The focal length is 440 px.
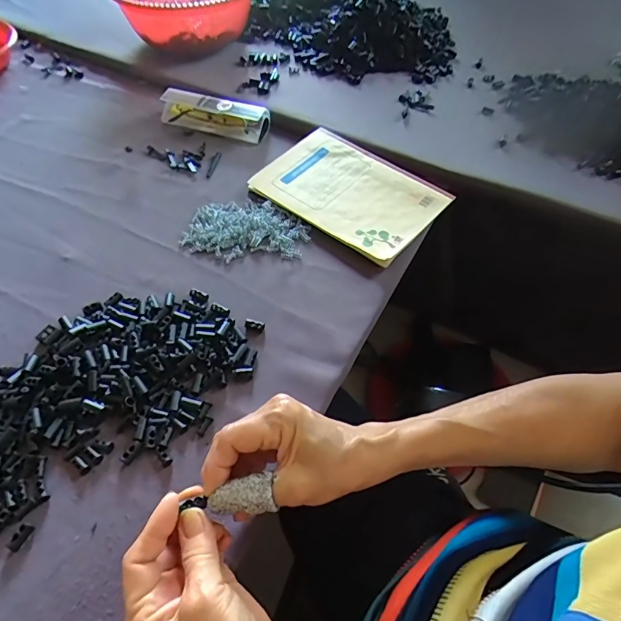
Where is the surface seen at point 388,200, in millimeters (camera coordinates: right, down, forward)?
(93, -131, 519)

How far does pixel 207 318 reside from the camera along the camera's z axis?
1.383 feet

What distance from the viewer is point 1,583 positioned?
0.975 ft

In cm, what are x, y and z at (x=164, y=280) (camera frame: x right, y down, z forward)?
(-15.3, -3.1, 45.7)

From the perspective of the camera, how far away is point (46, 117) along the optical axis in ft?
2.137

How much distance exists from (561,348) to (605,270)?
21.6 cm

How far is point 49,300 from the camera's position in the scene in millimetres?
446

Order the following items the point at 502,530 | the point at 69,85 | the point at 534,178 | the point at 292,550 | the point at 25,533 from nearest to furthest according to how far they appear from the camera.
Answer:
the point at 25,533 → the point at 502,530 → the point at 292,550 → the point at 534,178 → the point at 69,85

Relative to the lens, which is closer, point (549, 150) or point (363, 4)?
point (549, 150)

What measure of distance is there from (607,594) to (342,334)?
0.854ft

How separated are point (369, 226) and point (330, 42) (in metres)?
0.412

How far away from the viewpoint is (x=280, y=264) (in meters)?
0.474

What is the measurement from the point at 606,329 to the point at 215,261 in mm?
598

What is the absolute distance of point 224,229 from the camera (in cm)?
49.5

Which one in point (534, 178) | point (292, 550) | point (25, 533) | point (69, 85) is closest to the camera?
point (25, 533)

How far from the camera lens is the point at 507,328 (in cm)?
76.1

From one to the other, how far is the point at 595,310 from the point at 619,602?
0.533 m

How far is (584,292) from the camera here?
24.62 inches

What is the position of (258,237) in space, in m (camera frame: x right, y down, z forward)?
(-0.058, -0.082, 0.489)

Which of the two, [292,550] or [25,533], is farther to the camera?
[292,550]

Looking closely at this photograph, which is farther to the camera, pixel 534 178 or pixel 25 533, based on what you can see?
pixel 534 178

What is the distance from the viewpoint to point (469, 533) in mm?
348

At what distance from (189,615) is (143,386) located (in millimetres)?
187
